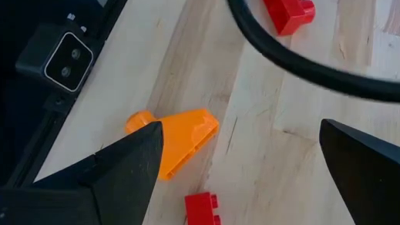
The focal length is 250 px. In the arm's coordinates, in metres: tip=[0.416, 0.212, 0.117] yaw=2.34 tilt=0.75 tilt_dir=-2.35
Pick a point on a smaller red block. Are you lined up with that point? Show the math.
Smaller red block: pixel (202, 212)
Where the gripper would land if it went straight down: (239, 166)
Gap right in the picture ≈ -0.028 m
Gap up in the picture ≈ -0.037 m
Picture right, in the arm's axes = (cos(yaw), sin(yaw)) = (cos(2.34), sin(2.34)) = (-0.696, 0.718)
Picture up, in the arm's axes = (-sin(yaw), cos(yaw)) = (-0.718, -0.696)
Move = gap right × picture right + gap up × picture up = -0.028 × (-0.696, 0.718) + (-0.037) × (-0.718, -0.696) = (0.046, 0.006) m
Target = tip + move = (0.416, 0.212) + (0.046, 0.006) = (0.462, 0.218) m
Length of the move = √(0.046² + 0.006²) = 0.046 m
Lined up (within 0.02 m)? 0.046 ≥ 0.02, so no
